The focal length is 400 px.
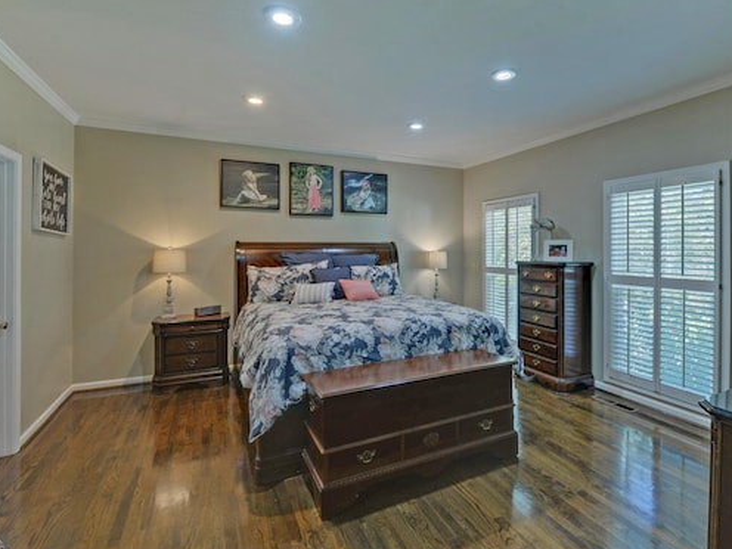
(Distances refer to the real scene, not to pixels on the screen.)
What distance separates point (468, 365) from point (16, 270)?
317cm

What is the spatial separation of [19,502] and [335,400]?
73.5 inches

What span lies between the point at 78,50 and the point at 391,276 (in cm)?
336

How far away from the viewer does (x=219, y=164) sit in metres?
4.61

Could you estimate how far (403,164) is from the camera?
5.54 meters

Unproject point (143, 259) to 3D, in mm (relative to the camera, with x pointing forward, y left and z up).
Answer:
(4389, 2344, 170)

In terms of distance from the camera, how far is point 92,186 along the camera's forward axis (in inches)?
165

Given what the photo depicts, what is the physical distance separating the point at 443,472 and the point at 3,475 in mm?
2771

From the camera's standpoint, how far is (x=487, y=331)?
320 cm

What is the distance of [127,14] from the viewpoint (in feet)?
7.44

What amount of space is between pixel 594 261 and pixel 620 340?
0.80 meters

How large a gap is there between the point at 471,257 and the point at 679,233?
288 cm

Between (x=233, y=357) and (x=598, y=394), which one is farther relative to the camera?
(x=233, y=357)

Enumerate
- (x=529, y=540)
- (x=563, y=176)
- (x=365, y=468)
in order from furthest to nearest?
(x=563, y=176), (x=365, y=468), (x=529, y=540)

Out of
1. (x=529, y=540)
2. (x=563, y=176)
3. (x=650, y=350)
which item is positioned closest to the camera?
(x=529, y=540)

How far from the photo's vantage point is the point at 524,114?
3.67 metres

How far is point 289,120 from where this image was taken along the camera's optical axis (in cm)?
398

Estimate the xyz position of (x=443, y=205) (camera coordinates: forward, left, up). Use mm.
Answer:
(5811, -1171, 1026)

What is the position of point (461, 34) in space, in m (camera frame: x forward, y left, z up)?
(2.36, -0.59, 1.47)

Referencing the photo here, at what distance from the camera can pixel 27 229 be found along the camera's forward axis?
310 cm

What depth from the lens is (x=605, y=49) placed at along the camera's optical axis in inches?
96.8

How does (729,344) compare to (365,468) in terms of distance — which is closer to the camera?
(365,468)

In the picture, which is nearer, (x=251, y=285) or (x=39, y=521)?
(x=39, y=521)
